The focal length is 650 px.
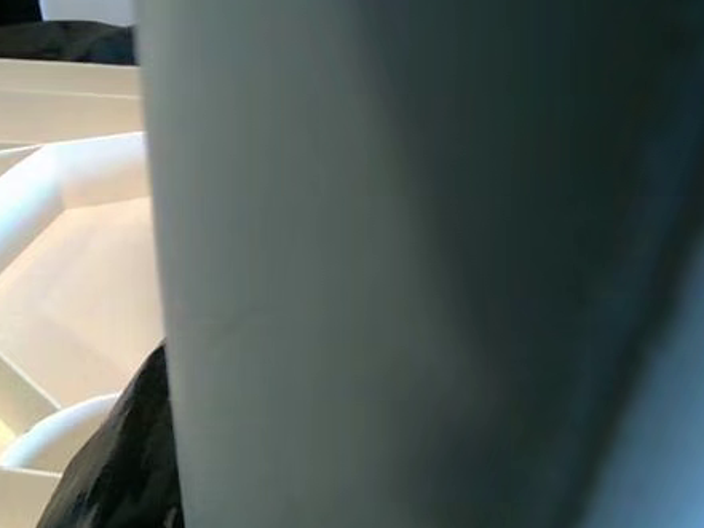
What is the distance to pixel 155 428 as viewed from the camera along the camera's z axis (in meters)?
0.066

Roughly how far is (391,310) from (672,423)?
0.98 inches

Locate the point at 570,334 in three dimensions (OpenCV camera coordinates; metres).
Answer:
(0.016, 0.005, 0.050)

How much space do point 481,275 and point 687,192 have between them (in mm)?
15

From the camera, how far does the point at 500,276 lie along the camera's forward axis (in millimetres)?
49

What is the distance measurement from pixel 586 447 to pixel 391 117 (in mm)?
31

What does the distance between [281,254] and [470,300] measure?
0.016 metres

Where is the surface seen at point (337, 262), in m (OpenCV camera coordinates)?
(-0.001, 0.000, 0.053)

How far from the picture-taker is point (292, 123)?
5.1 centimetres

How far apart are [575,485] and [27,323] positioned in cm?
16.7

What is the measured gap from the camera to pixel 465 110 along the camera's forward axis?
1.81 inches

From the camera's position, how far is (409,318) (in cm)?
5.2

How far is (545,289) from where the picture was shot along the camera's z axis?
4.9 centimetres

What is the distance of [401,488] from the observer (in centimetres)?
5.6

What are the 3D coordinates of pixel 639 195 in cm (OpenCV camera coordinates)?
(2.0, -0.5, 4.6)

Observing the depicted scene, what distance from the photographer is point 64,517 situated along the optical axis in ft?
0.196

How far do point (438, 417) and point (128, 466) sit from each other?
3.1cm

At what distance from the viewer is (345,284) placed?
0.174 ft
